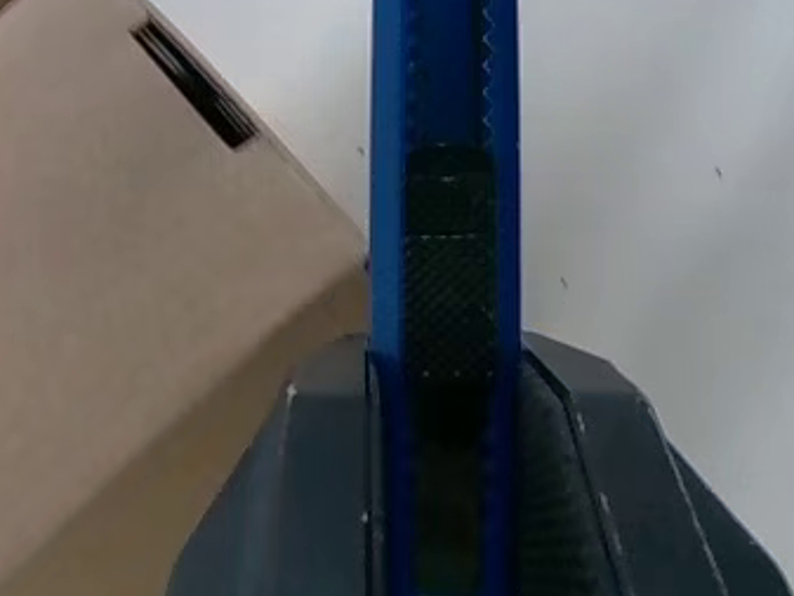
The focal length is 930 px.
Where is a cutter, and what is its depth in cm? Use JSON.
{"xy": [444, 189], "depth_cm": 9.0}
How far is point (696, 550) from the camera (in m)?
0.064
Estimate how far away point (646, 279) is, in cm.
17.5
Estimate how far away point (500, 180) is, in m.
0.091
